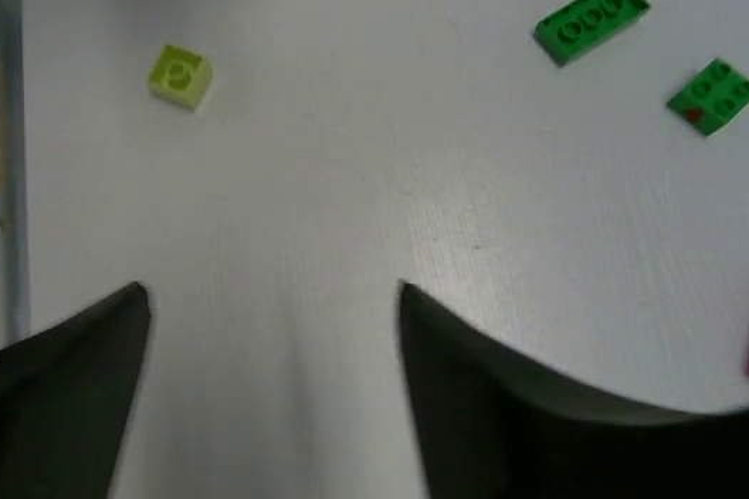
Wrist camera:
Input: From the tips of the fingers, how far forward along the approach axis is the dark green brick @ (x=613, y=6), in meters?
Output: 0.265m.
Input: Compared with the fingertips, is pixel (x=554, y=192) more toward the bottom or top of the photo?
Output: Top.
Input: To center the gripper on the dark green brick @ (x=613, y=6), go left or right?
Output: Right.
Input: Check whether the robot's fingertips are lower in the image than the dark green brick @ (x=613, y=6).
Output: Yes.
